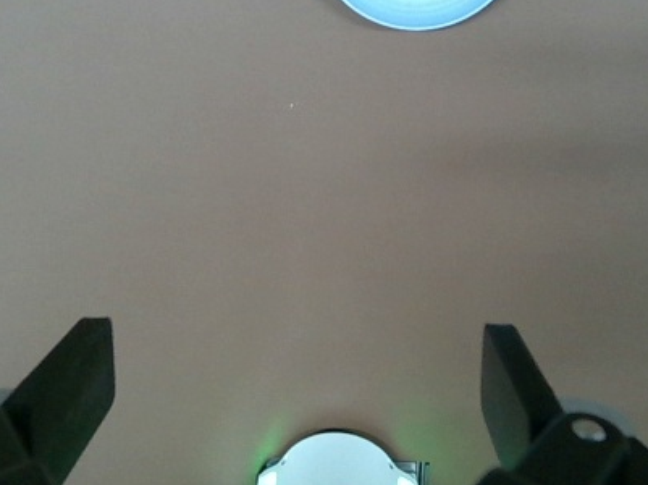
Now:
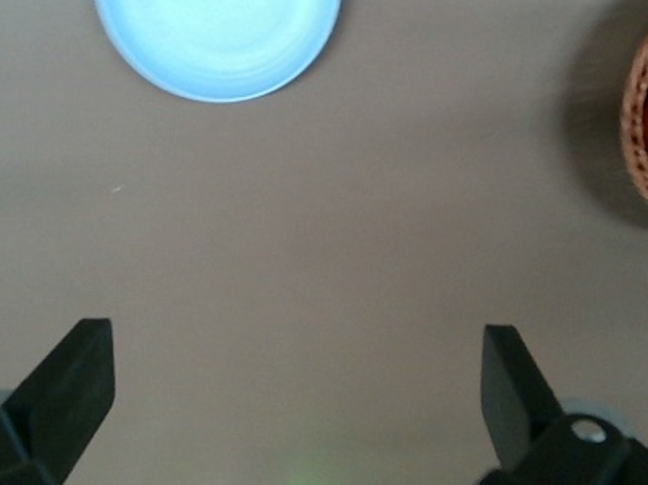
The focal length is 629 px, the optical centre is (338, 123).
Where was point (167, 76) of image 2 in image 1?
[358, 2]
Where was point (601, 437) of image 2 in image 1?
on the gripper
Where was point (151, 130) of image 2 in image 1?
[331, 52]
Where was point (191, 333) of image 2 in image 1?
[340, 246]
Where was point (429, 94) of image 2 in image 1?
[591, 42]
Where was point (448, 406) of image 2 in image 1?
[568, 341]
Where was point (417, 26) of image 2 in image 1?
out of view
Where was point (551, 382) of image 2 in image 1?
out of view
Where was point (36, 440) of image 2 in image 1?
on the gripper
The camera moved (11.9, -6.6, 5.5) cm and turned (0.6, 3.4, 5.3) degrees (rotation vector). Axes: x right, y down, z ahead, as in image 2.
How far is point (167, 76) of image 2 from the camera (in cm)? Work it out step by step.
Match in image 1: (358, 2)
Lens distortion: small
Without the rotation = (358, 2) rotated by (-0.6, -3.4, -5.3) degrees = (310, 9)
Shift in x = 310 - 167 = 143 px
Pixels from centre = 310 - 338 = -28 px
Depth = (focal length · move right - pixels from centre · move ahead) / shift = (629 · 11.9 - (-28) · 5.5) / 143 = (7485.1 - (-154)) / 143 = 7639.1 / 143 = 53.4 cm
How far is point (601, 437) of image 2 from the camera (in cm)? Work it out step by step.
Match in image 1: it moves with the camera, so can't triangulate
Depth ≈ 10.2 cm
